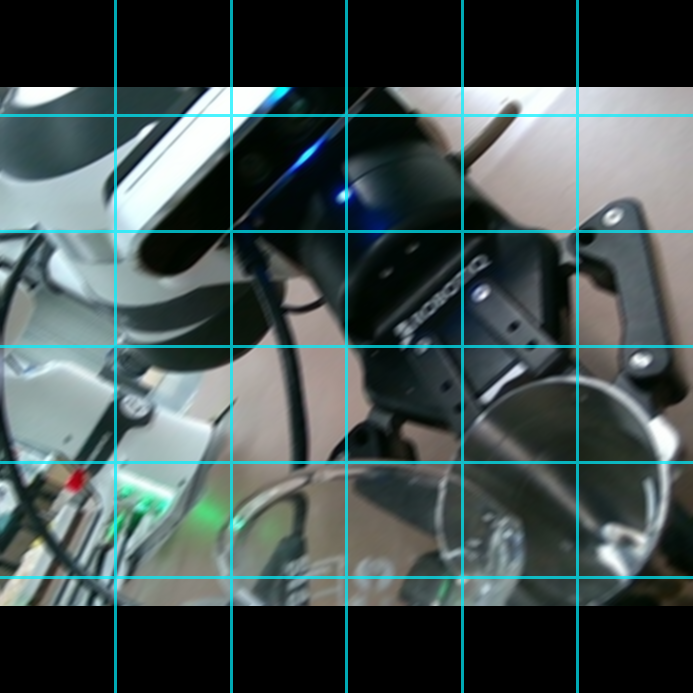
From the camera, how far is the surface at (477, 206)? 19.1 centimetres
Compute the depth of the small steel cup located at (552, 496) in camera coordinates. 14.5 centimetres
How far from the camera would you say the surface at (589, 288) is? 34.5 centimetres
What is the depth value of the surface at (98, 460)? 86.0 centimetres
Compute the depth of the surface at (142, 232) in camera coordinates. 15.4 centimetres
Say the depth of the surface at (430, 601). 12.7 centimetres
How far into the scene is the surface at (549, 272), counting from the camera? 17.7 centimetres
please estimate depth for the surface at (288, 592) 12.9 centimetres
